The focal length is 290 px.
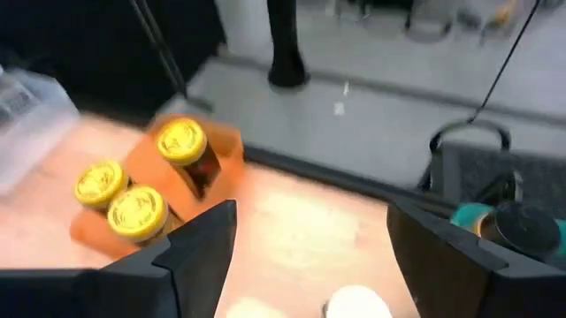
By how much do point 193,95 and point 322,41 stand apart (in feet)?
3.077

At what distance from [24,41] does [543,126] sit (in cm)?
224.2

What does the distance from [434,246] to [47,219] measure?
0.471 m

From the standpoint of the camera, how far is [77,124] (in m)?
0.474

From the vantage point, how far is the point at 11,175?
1.358ft

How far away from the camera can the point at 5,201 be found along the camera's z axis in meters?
0.398

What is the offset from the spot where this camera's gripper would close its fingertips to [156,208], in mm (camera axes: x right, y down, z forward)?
(-124, 25, 143)

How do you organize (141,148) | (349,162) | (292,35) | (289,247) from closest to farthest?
1. (289,247)
2. (141,148)
3. (349,162)
4. (292,35)

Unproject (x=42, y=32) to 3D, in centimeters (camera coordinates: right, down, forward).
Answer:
(-87.7, -46.5, 102.8)

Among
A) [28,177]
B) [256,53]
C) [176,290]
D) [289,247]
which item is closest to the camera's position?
[176,290]

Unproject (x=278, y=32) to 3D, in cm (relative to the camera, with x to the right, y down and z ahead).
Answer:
(-3.3, -65.0, 144.5)

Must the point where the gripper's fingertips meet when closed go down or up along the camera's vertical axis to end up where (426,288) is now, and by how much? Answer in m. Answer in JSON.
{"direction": "down", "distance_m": 0.018}

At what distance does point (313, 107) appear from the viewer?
5.261 ft

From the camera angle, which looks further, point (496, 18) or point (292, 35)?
point (496, 18)

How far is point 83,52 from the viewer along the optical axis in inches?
46.04

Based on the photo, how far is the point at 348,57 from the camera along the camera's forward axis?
1.823m

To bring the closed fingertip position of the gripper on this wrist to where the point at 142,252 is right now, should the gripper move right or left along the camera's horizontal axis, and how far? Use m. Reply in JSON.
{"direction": "left", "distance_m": 0.043}

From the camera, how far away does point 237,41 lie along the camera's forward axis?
2018mm

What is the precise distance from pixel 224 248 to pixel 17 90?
21.15 inches

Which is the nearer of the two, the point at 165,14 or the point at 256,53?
the point at 165,14

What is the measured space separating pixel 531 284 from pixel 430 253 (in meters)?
0.028

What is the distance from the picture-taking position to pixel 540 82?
1562 millimetres

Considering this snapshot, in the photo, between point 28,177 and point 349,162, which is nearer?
point 28,177

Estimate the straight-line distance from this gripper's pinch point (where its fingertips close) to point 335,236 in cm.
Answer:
24.3

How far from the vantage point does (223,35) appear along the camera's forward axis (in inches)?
76.48

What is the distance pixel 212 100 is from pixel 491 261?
1754 mm

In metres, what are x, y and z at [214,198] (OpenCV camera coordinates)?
(-0.080, 0.043, 0.325)
